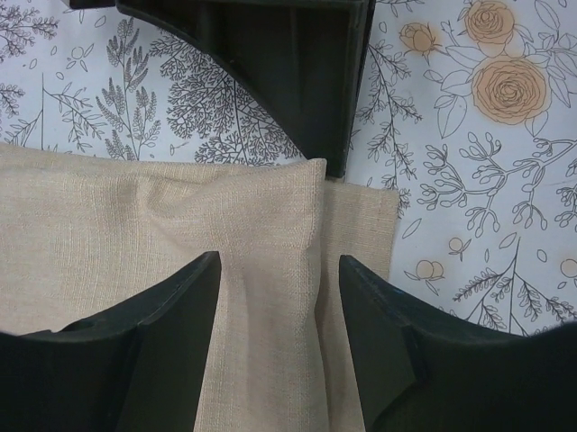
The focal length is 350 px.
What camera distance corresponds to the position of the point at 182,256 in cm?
18.9

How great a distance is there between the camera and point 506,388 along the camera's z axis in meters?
0.044

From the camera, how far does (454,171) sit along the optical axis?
18.4 centimetres

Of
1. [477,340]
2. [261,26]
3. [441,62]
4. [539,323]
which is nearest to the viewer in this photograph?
[477,340]

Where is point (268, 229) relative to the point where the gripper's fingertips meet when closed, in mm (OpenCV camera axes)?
(-5, -13, 20)

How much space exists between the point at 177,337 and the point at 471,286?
0.484 ft

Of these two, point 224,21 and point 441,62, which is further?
point 441,62

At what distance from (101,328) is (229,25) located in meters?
0.126

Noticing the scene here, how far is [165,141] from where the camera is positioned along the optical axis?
0.201 m

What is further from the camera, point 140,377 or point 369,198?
point 369,198

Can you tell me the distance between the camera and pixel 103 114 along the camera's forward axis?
0.680 ft

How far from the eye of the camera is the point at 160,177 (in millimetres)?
197

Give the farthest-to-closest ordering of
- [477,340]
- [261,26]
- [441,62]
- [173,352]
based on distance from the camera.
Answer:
[441,62], [261,26], [173,352], [477,340]

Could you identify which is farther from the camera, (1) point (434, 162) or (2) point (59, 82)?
(2) point (59, 82)

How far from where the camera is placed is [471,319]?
6.79 inches

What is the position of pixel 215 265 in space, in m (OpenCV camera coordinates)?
(-0.026, 0.018, 0.139)

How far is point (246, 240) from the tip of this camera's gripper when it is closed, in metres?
0.030

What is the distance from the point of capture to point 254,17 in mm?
139

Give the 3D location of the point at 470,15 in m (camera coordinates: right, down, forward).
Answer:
(0.106, -0.114, 0.196)

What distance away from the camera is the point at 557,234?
0.573ft

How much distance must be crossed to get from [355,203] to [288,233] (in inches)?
1.72

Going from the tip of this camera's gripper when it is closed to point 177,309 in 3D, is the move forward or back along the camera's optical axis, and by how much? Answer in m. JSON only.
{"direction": "back", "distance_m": 0.059}

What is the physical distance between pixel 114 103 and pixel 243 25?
10.7cm

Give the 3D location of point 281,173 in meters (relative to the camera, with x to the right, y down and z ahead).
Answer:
(0.000, -0.022, 0.167)

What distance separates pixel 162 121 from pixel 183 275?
0.123 metres

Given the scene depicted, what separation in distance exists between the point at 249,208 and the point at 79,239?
102 mm

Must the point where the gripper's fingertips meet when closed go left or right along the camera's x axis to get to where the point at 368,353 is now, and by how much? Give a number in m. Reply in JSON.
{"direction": "right", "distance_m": 0.026}
